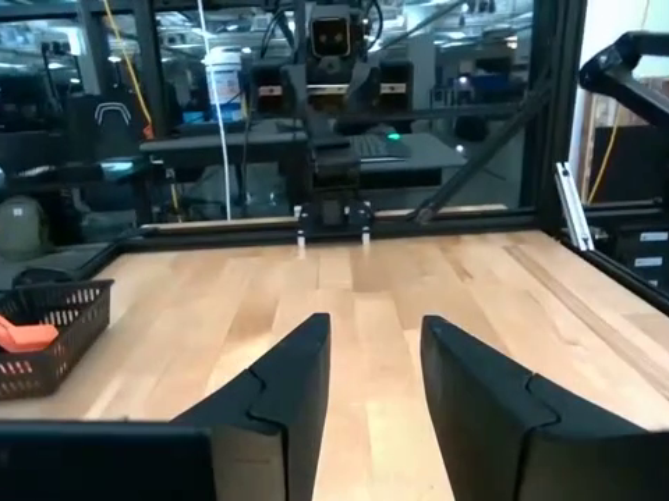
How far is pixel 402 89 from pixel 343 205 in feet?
0.866

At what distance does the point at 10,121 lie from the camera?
282.0 cm

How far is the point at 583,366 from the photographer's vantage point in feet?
1.317

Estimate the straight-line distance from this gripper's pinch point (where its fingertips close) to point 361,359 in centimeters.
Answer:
33.6

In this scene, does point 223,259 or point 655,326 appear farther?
point 223,259

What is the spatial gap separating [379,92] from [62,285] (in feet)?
1.397

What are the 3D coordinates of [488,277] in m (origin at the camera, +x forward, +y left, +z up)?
(0.599, -0.204, -0.036)

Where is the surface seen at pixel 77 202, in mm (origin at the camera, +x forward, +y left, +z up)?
(3192, 1837, 343)

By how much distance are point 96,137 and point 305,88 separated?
2.723 meters

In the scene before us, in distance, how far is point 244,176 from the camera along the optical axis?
1.111m

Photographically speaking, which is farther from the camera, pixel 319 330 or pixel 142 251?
pixel 142 251

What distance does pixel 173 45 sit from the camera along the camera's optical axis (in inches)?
45.77

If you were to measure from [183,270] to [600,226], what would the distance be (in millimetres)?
693

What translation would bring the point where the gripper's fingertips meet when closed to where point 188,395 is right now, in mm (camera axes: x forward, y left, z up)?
(285, 138, -108)

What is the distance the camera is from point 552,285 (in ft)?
1.839

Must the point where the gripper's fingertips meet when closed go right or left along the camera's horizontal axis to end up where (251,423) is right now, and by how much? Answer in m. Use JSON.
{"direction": "left", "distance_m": 0.020}

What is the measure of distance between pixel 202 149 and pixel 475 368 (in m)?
1.103

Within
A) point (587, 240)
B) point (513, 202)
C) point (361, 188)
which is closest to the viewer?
point (587, 240)

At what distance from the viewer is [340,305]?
1.796 feet

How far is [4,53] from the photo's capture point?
2.712 m

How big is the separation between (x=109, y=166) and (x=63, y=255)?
1718 millimetres

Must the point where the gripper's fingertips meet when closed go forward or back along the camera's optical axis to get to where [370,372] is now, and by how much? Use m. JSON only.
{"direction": "forward", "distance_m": 0.304}

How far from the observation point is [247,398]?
0.064 metres

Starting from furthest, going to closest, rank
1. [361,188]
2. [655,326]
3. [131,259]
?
[361,188] > [131,259] > [655,326]

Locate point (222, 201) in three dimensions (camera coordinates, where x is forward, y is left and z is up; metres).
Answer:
(1.178, 0.293, 0.129)

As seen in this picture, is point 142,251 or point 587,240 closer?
point 587,240

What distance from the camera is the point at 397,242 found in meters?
0.750
